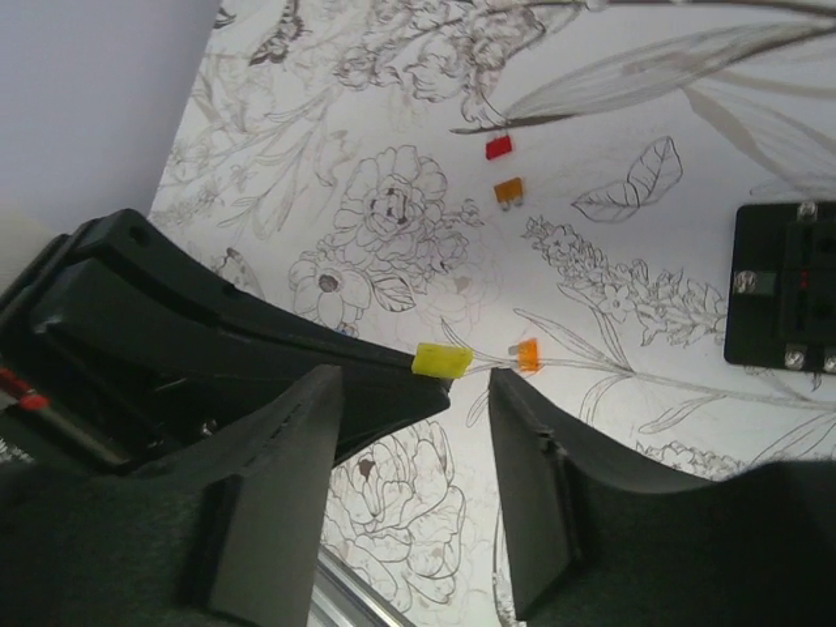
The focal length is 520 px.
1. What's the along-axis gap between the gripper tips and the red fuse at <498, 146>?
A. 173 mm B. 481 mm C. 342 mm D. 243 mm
D
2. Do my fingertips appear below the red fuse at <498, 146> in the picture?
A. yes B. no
A
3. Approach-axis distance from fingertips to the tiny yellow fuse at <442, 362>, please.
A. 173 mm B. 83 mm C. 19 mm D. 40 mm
C
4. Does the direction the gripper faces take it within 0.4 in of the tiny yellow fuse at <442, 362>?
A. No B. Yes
A
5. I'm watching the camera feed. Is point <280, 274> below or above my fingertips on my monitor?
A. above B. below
A
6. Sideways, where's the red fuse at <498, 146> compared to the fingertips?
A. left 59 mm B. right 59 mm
B
